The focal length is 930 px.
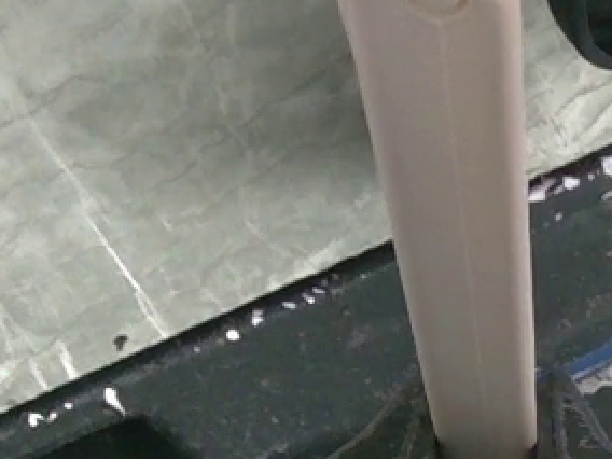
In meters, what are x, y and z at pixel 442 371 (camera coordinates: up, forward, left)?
(-0.015, 0.096, -0.014)

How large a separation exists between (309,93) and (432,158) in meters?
0.083

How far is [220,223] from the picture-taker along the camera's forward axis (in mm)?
168

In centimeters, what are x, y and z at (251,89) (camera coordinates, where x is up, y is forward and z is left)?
(2.2, 15.2, 0.7)

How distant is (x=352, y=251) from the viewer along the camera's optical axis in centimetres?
18.0

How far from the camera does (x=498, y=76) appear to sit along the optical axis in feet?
0.223

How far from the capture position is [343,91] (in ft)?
0.513

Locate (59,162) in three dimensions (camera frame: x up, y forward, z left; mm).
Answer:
(10, 153, 35)

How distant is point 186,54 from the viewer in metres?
0.146

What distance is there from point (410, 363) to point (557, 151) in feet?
0.191

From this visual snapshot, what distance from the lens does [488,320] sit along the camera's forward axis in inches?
3.48

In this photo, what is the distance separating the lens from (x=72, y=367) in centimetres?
18.1

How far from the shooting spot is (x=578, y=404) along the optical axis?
0.116m

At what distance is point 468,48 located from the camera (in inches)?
2.61
